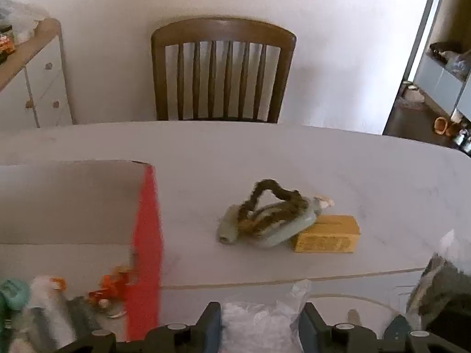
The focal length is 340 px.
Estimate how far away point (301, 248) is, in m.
0.37
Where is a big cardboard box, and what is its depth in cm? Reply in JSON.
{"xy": [74, 219], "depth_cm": 31.3}
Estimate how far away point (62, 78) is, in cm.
92.8
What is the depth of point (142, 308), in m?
0.23
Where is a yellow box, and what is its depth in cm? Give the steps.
Location: (333, 232)
Endpoints: (325, 215), (325, 252)
Apparent size = 252 - 215 = 37 px
Real size ~ 4.1 cm
Depth = focal length * real size / apparent size = 340 * 4.1 / 37 = 37.7 cm
